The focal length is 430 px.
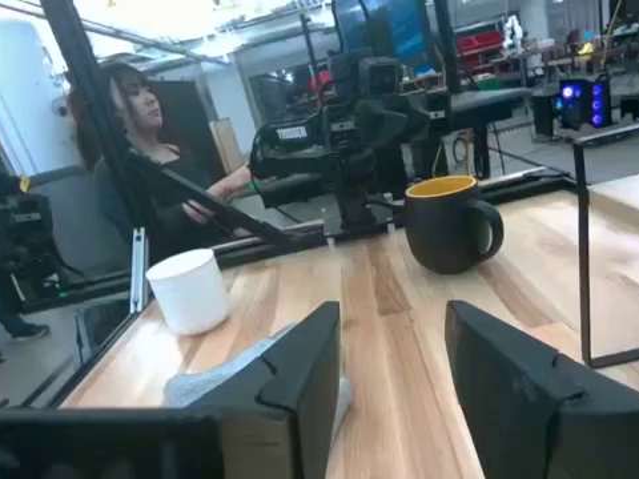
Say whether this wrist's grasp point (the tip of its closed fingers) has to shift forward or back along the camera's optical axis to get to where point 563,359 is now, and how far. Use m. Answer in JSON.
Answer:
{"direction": "back", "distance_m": 0.041}

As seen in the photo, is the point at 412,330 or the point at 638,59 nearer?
the point at 412,330

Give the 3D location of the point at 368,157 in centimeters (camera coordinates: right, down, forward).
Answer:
(8.0, -13.2, 69.9)

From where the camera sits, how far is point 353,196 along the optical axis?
749mm

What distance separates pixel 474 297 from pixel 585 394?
0.440 metres

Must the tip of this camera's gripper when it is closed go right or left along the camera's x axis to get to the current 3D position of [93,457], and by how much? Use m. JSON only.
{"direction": "left", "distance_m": 0.038}

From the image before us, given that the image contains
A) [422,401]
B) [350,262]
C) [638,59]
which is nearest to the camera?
[422,401]

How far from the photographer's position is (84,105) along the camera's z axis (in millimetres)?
711

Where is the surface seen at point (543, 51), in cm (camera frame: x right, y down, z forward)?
(226.1, -189.9, 419.8)

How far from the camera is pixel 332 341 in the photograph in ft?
0.283

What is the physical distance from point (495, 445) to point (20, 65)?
167.00 inches

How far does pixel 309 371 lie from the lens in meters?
0.069

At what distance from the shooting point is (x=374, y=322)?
48.2 centimetres

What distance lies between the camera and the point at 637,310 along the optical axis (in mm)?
374

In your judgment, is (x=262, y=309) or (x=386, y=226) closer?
(x=262, y=309)

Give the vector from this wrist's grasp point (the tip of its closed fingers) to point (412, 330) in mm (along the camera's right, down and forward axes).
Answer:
(78, 76, 339)

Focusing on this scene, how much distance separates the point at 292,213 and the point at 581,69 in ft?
14.353

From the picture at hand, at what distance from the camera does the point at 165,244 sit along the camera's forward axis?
0.796 metres

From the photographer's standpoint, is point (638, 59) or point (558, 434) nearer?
point (558, 434)

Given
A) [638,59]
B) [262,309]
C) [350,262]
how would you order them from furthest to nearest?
[638,59], [350,262], [262,309]

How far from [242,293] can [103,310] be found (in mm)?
268

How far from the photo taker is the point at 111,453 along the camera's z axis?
1.48 inches

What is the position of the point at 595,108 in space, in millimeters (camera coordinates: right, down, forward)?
(2647, -1258, 3949)

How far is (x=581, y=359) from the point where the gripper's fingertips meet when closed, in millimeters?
312

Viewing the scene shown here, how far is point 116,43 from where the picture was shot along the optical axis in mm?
3997

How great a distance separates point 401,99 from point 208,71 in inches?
155.57

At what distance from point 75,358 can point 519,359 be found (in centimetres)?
64.9
